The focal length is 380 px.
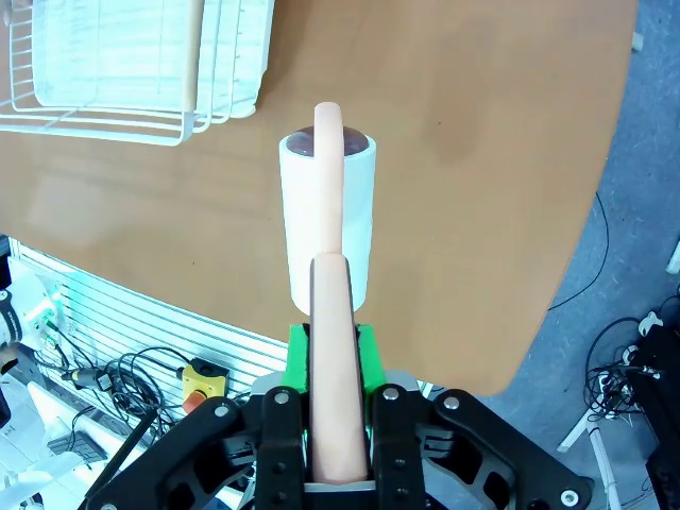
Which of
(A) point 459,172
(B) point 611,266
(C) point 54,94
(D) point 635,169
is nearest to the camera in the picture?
(A) point 459,172

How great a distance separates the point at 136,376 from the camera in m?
0.77

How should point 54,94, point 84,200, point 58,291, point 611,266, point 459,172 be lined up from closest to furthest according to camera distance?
point 459,172, point 54,94, point 84,200, point 58,291, point 611,266

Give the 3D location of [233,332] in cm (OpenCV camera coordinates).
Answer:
(-19.5, 12.6, 67.4)

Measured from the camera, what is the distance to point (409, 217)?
421mm

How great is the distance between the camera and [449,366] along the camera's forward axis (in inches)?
19.20

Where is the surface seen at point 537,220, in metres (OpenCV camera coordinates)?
(0.219, -0.047, 0.390)

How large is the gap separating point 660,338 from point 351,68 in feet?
4.80

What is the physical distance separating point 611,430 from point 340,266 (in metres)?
1.92

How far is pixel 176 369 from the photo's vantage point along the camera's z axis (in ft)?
2.45

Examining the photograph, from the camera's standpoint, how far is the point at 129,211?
508mm

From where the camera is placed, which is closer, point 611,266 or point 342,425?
point 342,425

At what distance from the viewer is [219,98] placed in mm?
385

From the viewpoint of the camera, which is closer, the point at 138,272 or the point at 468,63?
the point at 468,63

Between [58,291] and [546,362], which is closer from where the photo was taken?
[58,291]

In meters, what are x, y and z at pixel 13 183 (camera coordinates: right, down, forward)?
(-0.642, -0.155, 0.546)

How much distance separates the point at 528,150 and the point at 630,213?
107.3cm

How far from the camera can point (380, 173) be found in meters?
0.41

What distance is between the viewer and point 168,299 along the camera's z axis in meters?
0.55

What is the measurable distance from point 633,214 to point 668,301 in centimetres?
43.9

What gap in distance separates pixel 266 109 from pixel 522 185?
29.4 centimetres

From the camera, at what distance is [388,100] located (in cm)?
37.5

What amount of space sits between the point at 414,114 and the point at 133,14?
1.247ft
